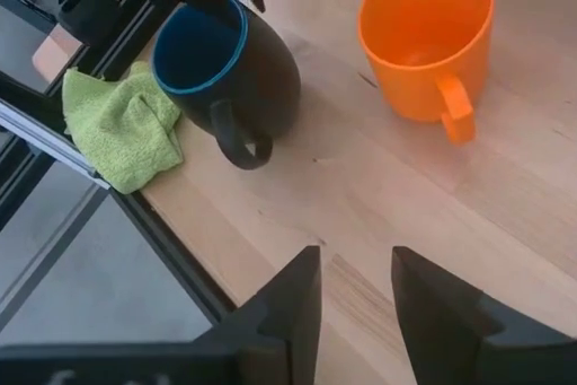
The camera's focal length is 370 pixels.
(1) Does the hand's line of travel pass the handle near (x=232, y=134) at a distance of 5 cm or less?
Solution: no
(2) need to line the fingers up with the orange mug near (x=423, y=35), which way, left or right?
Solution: right
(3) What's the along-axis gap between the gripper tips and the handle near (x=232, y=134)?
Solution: about 173 mm
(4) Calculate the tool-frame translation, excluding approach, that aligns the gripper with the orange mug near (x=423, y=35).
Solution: right: 66 mm; up: 79 mm
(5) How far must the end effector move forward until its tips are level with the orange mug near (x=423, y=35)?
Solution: about 231 mm
